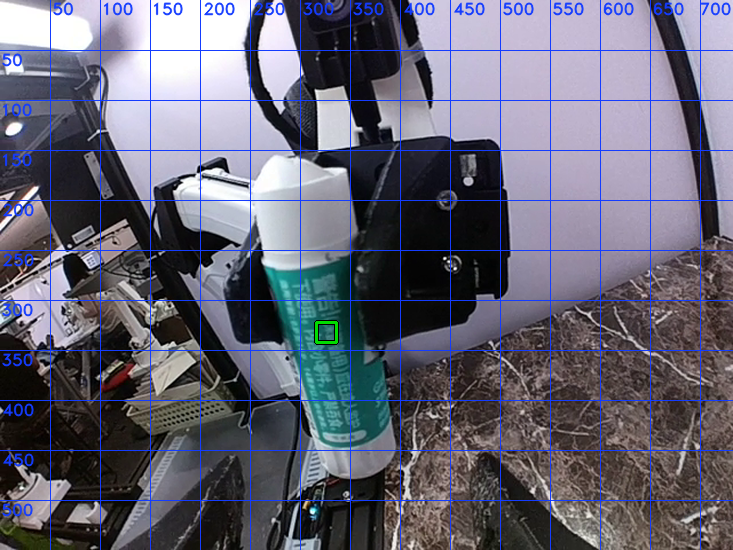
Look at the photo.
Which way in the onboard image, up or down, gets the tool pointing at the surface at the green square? Go up.
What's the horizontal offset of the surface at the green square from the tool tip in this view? Looks like 0.006 metres left.
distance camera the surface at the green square Approximately 0.082 metres.
